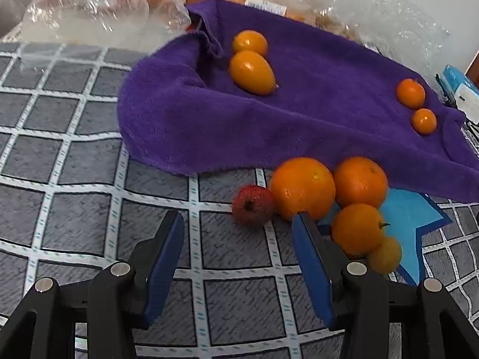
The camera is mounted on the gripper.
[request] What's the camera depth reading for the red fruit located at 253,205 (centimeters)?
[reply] 13.6 cm
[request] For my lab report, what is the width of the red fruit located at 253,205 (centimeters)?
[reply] 2.2 cm
